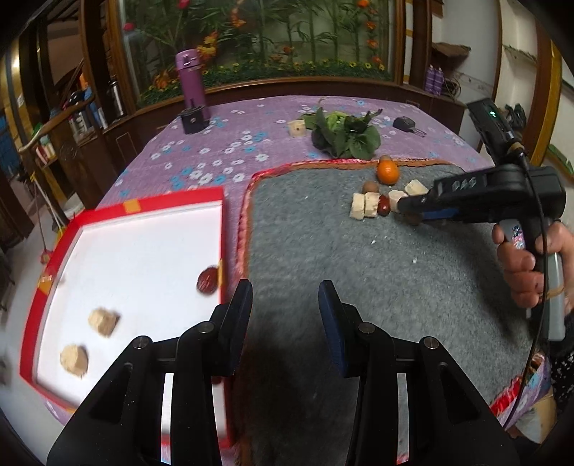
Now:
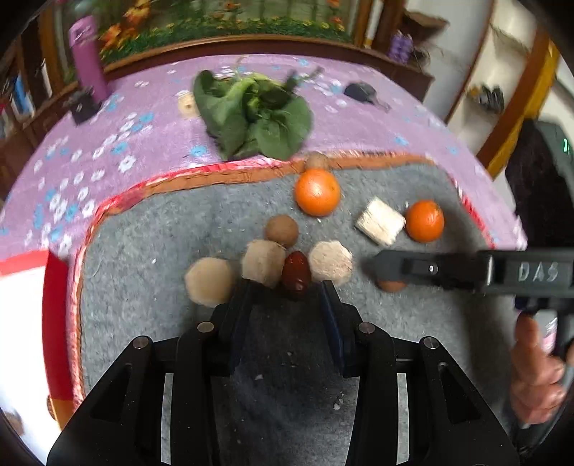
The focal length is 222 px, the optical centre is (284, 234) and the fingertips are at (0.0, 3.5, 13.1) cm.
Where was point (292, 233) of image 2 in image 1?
[377, 190]
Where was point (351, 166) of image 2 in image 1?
[402, 164]
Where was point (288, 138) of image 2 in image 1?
[368, 149]
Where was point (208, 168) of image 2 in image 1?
[327, 161]
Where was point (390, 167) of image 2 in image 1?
[425, 166]
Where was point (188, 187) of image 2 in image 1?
[319, 167]
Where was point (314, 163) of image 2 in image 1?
[385, 159]
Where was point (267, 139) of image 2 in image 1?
[355, 150]
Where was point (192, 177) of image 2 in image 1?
[320, 163]
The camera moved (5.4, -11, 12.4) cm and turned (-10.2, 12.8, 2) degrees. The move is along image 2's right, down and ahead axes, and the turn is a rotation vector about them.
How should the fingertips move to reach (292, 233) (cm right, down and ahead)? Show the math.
In image 1: (377, 190)
Lens distortion: too large to triangulate
Estimated depth ≈ 13.6 cm
Right of the camera = (x − centre x) × depth / focal length = (292 − 284) × 13.6 / 222 = 0.5 cm
Down from the camera = (y − centre y) × depth / focal length = (233 − 234) × 13.6 / 222 = -0.1 cm
Offset = (right, down, depth) − fingertips = (0.5, -0.1, 13.6) − (0.0, 3.5, 13.1) = (0.5, -3.6, 0.5) cm
Is that point where the fingertips would close? no
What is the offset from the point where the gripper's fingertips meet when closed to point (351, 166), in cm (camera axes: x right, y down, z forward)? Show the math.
In image 1: (402, 164)
Lens distortion: too large to triangulate
Estimated depth ≈ 19.4 cm
Right of the camera ≈ 6.3 cm
Down from the camera ≈ -6.4 cm
Offset = (right, down, depth) − fingertips = (6.3, -6.4, 19.4) − (0.0, 3.5, 13.1) = (6.3, -9.9, 6.3) cm
Is that point where the fingertips would close? no
